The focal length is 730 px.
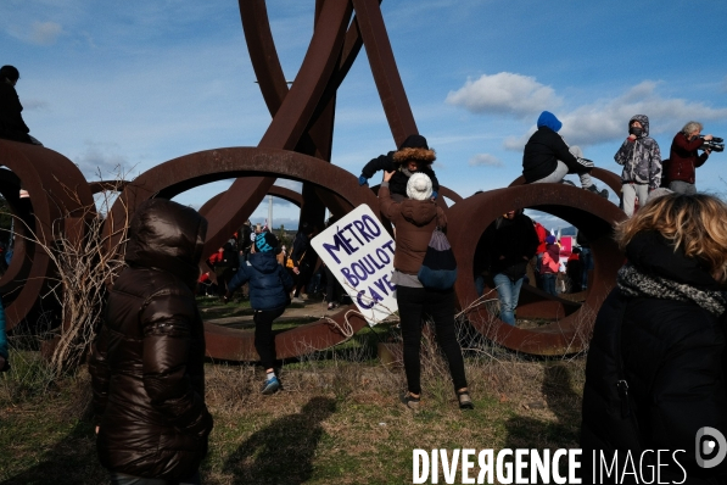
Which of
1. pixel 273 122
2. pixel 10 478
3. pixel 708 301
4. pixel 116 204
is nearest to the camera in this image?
pixel 708 301

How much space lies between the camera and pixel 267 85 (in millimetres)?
10243

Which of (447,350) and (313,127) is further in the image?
(313,127)

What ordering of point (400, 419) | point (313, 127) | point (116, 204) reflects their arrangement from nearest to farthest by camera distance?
point (400, 419), point (116, 204), point (313, 127)

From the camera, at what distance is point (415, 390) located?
5476mm

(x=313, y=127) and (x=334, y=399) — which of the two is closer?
(x=334, y=399)

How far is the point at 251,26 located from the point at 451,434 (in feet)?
22.4

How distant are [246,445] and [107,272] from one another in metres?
2.13

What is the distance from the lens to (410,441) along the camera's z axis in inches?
190

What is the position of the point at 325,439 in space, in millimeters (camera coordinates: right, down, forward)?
(-252, 1315, 4867)

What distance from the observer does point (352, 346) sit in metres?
8.10

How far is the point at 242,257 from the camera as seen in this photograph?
15.1 metres

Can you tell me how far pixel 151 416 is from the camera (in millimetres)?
2581

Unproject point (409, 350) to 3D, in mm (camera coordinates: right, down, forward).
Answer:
(342, 798, 5390)

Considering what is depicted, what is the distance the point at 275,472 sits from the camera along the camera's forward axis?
4.31m

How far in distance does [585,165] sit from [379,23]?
9.56 ft

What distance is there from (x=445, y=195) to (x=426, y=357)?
6782 mm

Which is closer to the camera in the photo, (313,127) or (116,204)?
(116,204)

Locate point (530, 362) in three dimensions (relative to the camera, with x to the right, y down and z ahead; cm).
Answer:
(154, 110, 671)

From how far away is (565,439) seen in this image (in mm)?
4882

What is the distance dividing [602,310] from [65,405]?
4.37m

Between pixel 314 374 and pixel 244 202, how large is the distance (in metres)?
3.43

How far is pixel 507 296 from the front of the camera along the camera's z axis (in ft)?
26.2
